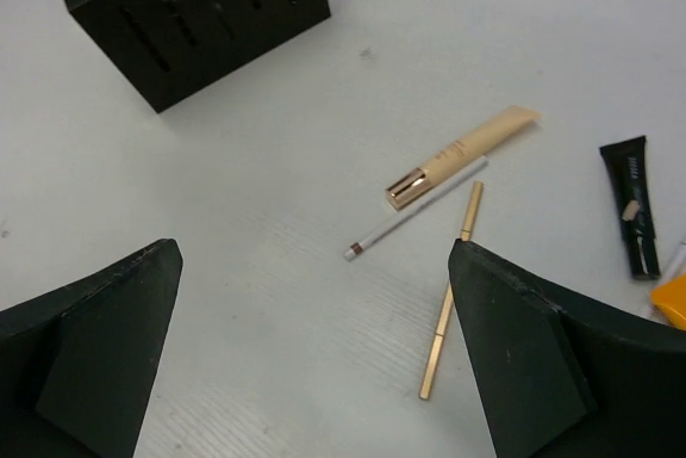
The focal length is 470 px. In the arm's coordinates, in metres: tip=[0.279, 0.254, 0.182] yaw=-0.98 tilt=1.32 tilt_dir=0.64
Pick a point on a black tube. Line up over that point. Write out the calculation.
Black tube: at (630, 205)
Spot straight below the gripper: (367, 337)
Error right in the image: about 0.172 m
Error up in the image: about 0.072 m
Image right, in the arm's axes = (cos(yaw), sin(yaw)) = (cos(-0.98), sin(-0.98)) = (0.557, -0.830)
Image up, in the arm's axes = (-sin(yaw), cos(yaw)) = (0.830, 0.557)
Move = error right * image right + error up * image up = 0.172 * (0.557, -0.830) + 0.072 * (0.830, 0.557) = (0.156, -0.103) m
New position = tip + move = (0.279, 0.254) + (0.156, -0.103) = (0.435, 0.151) m
Length of the move = sqrt(0.156^2 + (-0.103)^2) = 0.187 m
Lined up already (within 0.02 m)? 0.187 >= 0.02, so no
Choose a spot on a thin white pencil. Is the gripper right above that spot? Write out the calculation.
Thin white pencil: at (410, 212)
Spot straight below the gripper: (367, 337)
Error right in the image: about 0.035 m
Error up in the image: about 0.084 m
Image right, in the arm's axes = (cos(yaw), sin(yaw)) = (cos(-0.98), sin(-0.98)) = (0.557, -0.830)
Image up, in the arm's axes = (-sin(yaw), cos(yaw)) = (0.830, 0.557)
Move = error right * image right + error up * image up = 0.035 * (0.557, -0.830) + 0.084 * (0.830, 0.557) = (0.089, 0.018) m
New position = tip + move = (0.279, 0.254) + (0.089, 0.018) = (0.368, 0.272) m
Length of the move = sqrt(0.089^2 + 0.018^2) = 0.091 m
Lined up (within 0.02 m)? 0.091 >= 0.02, so no
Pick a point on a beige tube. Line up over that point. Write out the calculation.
Beige tube: at (459, 154)
Spot straight below the gripper: (367, 337)
Error right in the image: about 0.073 m
Error up in the image: about 0.122 m
Image right, in the arm's axes = (cos(yaw), sin(yaw)) = (cos(-0.98), sin(-0.98)) = (0.557, -0.830)
Image up, in the arm's axes = (-sin(yaw), cos(yaw)) = (0.830, 0.557)
Move = error right * image right + error up * image up = 0.073 * (0.557, -0.830) + 0.122 * (0.830, 0.557) = (0.142, 0.007) m
New position = tip + move = (0.279, 0.254) + (0.142, 0.007) = (0.421, 0.261) m
Length of the move = sqrt(0.142^2 + 0.007^2) = 0.142 m
Lined up already (within 0.02 m)? 0.142 >= 0.02, so no
